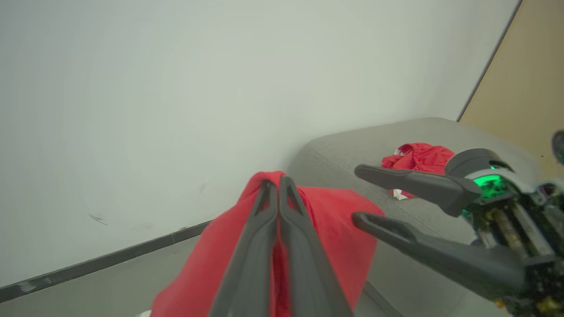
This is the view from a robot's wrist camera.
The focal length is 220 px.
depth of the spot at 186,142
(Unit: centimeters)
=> 52.3 cm
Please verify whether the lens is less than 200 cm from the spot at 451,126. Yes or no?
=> yes
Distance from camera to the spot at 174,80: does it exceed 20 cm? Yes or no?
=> yes
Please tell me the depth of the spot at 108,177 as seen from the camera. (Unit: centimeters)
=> 46.0 cm
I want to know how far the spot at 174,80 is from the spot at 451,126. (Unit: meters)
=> 1.135 m
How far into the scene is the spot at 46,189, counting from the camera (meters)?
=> 0.404 m
